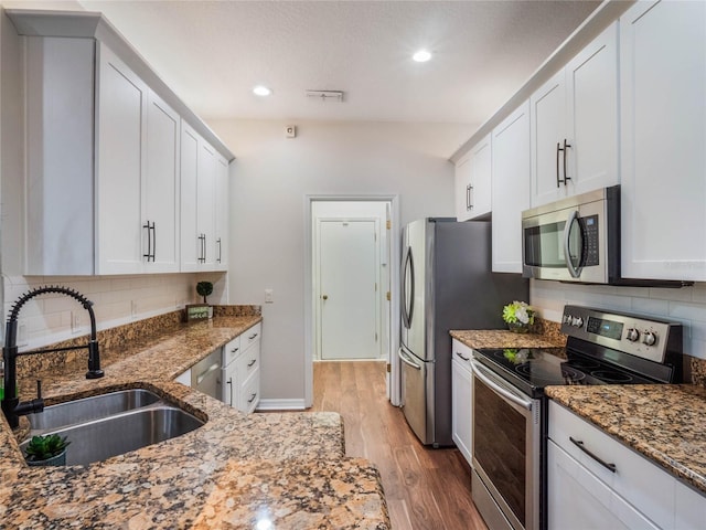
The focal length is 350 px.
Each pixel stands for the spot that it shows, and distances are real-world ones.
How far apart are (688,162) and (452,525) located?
1937 millimetres

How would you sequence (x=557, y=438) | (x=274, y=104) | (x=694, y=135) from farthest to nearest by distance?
(x=274, y=104)
(x=557, y=438)
(x=694, y=135)

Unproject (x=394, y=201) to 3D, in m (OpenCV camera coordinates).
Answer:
(0.39, -0.61, 3.38)

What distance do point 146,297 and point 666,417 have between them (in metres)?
2.86

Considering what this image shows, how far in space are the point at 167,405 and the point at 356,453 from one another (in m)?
1.68

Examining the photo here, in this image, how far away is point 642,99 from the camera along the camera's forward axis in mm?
1299

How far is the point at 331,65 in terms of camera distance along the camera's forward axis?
2420mm

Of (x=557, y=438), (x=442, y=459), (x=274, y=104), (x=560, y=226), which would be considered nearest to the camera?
(x=557, y=438)

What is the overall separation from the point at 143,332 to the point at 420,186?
261 cm

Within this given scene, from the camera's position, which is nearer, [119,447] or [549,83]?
[119,447]

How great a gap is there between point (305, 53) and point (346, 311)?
338 centimetres

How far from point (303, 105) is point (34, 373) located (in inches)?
101

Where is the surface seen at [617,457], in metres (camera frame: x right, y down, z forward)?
(0.78, 0.57, 1.05)

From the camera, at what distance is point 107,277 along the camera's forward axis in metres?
2.12

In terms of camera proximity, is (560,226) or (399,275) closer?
(560,226)

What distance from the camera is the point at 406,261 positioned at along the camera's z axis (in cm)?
306

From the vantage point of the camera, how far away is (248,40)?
6.99 ft

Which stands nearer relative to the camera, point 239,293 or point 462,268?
point 462,268

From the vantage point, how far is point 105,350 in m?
2.04

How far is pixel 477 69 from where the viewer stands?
8.13 feet

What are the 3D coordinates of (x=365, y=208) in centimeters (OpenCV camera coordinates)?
(18, -79, 494)

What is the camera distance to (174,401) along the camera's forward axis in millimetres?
1267

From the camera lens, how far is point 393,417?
3.17 m
